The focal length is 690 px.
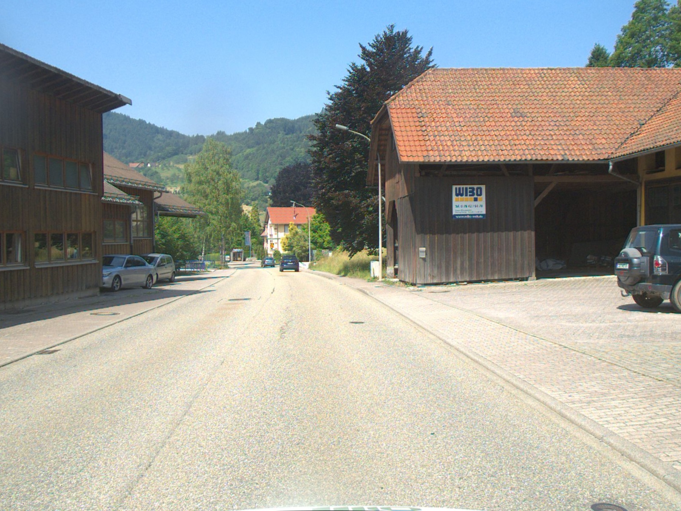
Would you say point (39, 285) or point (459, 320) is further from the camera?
point (39, 285)

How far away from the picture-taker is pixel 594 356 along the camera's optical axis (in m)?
9.38

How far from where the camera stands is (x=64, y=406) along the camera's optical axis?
7195 millimetres

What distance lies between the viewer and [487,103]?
93.9 feet

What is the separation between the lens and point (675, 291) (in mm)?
14723

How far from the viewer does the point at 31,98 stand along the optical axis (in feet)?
70.4

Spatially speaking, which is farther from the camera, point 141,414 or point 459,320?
point 459,320

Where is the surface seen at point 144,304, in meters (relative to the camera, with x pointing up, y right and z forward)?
(-1.52, -6.37, 22.26)

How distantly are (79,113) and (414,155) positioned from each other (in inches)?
479

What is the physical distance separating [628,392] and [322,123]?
120 ft

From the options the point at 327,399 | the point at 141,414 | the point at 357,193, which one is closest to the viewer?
the point at 141,414

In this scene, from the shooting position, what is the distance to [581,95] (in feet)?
96.6

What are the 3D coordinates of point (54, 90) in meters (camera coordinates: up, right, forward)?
(5.11, -9.27, 22.08)

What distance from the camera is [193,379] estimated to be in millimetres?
8324

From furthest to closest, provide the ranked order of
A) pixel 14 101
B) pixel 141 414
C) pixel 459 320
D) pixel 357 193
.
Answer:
pixel 357 193 > pixel 14 101 > pixel 459 320 > pixel 141 414

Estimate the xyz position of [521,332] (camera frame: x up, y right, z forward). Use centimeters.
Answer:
(-131, 324, 1237)

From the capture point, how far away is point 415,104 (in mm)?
28355

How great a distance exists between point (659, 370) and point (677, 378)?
0.54 m

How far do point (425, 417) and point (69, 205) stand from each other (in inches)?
792

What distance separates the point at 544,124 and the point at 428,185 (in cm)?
527

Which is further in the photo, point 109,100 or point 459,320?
point 109,100

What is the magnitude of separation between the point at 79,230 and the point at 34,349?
13.2 meters

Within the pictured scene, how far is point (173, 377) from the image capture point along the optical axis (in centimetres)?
856
